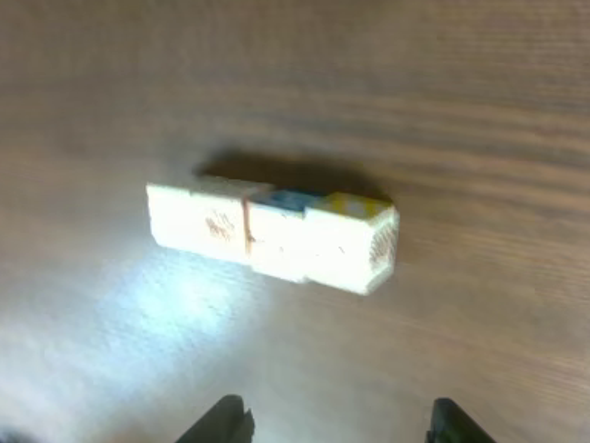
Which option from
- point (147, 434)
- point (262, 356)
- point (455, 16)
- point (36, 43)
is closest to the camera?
point (455, 16)

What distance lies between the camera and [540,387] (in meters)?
0.203

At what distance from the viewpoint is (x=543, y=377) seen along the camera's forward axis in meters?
0.202

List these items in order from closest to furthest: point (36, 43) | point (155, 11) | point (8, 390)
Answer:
point (155, 11)
point (36, 43)
point (8, 390)

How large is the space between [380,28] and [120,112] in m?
0.167

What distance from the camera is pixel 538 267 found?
19.2 centimetres

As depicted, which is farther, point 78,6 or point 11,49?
point 11,49

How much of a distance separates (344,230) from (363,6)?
93 mm

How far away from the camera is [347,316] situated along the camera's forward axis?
0.249 meters

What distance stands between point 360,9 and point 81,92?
0.189 meters

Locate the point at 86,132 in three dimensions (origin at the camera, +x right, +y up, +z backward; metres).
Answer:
(-0.128, 0.055, -0.321)

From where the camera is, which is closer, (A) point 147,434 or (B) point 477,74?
(B) point 477,74

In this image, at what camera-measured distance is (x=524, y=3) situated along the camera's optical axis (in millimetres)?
173

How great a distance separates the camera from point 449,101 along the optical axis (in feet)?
0.643

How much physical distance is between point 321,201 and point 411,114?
5.5cm

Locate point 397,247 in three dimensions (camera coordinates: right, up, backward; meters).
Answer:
(0.047, -0.012, -0.224)

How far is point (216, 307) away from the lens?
299 millimetres

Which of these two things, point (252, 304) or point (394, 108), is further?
point (252, 304)

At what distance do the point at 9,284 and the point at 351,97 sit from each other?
1.137 ft

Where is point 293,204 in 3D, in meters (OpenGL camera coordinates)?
(0.000, 0.007, -0.225)

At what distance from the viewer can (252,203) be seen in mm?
227

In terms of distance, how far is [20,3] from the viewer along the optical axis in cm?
32.4

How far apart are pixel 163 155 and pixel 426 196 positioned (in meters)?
0.155
